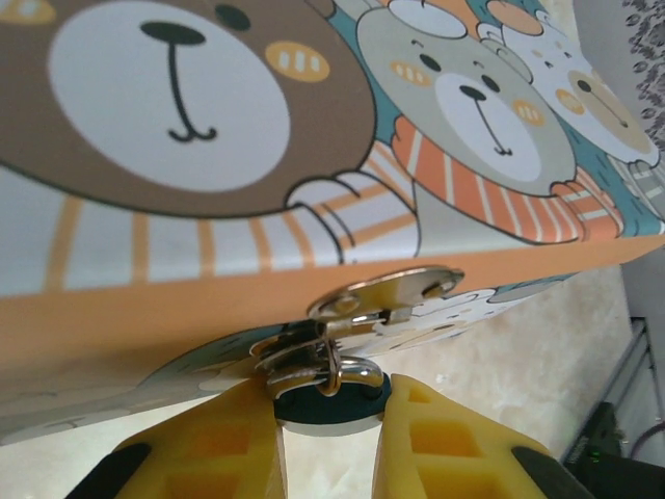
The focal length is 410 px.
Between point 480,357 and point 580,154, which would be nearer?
point 580,154

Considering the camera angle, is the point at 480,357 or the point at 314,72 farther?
the point at 480,357

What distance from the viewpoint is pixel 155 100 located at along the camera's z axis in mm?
39

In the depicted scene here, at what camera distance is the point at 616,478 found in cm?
34.8

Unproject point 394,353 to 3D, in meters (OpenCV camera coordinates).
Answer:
(0.039, 0.058, 0.234)

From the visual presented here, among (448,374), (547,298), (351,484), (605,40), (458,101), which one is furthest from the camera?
(605,40)

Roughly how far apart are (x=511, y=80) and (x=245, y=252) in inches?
2.50

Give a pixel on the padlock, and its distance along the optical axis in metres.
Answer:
(330, 408), 0.078 metres

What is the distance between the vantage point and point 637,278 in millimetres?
574

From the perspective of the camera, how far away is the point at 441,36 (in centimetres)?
7.1

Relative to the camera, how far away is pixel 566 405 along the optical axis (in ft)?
1.258

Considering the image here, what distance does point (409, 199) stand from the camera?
0.152 feet

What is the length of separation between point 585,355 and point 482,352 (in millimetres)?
209

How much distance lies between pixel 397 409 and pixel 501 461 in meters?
0.021

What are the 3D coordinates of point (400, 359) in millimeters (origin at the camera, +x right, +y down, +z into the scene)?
(43, 61, 237)

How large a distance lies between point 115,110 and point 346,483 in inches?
8.33

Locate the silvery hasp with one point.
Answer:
(387, 295)

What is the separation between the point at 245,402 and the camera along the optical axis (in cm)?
7.9

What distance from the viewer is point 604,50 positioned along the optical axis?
1.774 ft
